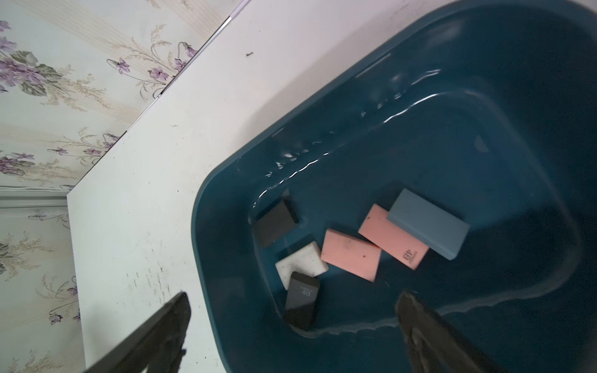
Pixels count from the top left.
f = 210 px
lateral offset of the box at column 226, row 181 from the gripper fingers, in cm? A rough figure will do. Answer: Left by 6 centimetres.
Figure out if the end effector must move up or down in its own image frame to point at the box at column 226, row 181. Answer: Up.
How far is the box at column 226, row 181 from where the picture was taken, in cm? A rough figure will do. Answer: Roughly 17 centimetres.
